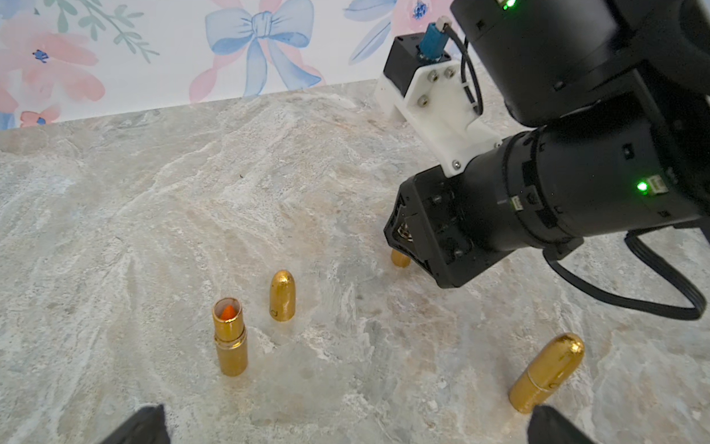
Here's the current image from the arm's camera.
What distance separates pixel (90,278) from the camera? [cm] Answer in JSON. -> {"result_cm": 29.2}
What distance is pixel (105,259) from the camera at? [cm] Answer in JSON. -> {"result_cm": 30.6}
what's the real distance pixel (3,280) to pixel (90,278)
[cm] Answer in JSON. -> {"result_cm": 6.0}
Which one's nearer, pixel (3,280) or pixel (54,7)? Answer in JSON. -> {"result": "pixel (3,280)"}
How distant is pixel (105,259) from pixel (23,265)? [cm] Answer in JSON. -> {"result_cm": 5.6}
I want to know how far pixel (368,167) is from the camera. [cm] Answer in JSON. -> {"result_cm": 43.5}
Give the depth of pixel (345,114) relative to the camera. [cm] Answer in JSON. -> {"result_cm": 50.5}
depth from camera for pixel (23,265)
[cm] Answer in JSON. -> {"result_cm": 29.1}
